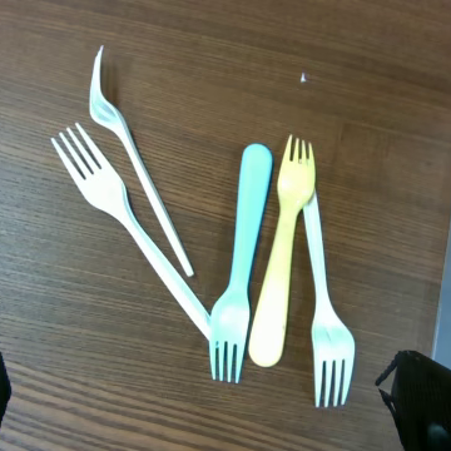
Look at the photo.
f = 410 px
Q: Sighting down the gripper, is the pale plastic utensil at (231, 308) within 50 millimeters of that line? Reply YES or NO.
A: NO
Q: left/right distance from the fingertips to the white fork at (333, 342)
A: 85 millimeters to the right
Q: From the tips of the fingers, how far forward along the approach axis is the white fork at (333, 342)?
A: roughly 131 millimeters
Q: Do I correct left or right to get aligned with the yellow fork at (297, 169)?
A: right
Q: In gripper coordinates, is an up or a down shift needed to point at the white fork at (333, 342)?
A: down
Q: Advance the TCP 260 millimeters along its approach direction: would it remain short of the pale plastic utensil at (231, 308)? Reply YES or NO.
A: NO
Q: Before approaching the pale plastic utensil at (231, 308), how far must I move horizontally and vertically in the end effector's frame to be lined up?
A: 19 millimeters to the right, 90 millimeters down
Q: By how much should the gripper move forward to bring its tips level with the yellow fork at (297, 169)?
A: roughly 200 millimeters
